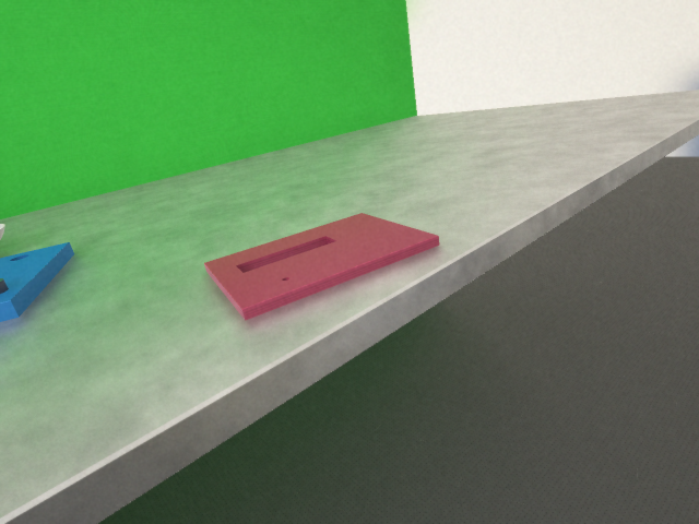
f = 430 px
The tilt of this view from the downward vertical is 68°.
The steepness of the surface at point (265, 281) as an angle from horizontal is 0°.
